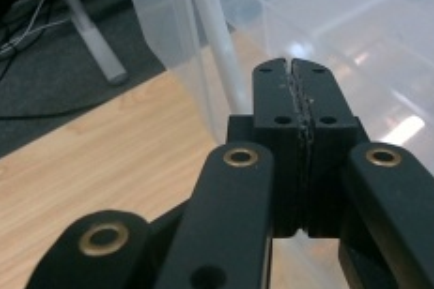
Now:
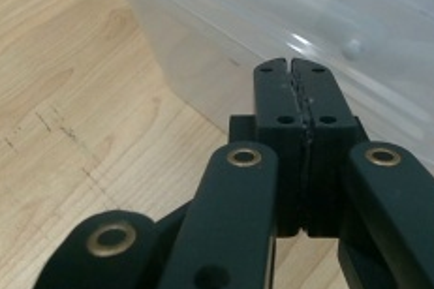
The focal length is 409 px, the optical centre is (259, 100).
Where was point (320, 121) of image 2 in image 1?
on the gripper
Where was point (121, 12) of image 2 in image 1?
hidden
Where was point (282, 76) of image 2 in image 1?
on the gripper
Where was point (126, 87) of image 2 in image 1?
hidden
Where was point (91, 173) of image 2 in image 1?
out of view
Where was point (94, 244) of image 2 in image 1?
on the gripper
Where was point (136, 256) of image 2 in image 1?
on the gripper
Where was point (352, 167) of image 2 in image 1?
on the gripper
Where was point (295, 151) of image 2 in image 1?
on the gripper
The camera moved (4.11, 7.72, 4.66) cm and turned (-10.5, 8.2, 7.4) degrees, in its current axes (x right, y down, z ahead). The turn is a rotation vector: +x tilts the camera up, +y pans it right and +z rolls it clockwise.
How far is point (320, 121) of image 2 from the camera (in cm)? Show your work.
Same point in image 1: it moves with the camera, so can't triangulate
Depth by eye ≈ 8.9 cm
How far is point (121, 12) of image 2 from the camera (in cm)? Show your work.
Same point in image 1: hidden, so can't triangulate
Depth by eye ≈ 27.3 cm
